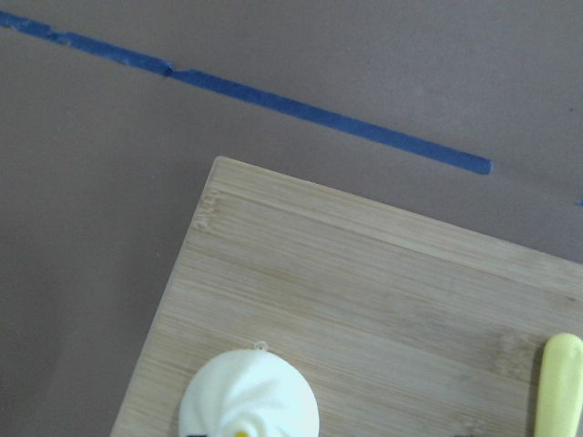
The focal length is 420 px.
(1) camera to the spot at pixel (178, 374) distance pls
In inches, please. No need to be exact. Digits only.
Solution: 8
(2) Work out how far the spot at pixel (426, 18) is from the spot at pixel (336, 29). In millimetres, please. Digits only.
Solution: 57
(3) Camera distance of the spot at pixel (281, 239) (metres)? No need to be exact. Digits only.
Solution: 0.22
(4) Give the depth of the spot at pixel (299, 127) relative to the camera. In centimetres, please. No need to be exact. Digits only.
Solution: 25
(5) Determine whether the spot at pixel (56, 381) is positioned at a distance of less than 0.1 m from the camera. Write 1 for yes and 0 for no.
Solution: 0
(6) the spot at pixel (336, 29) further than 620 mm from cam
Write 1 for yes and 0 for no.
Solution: 0
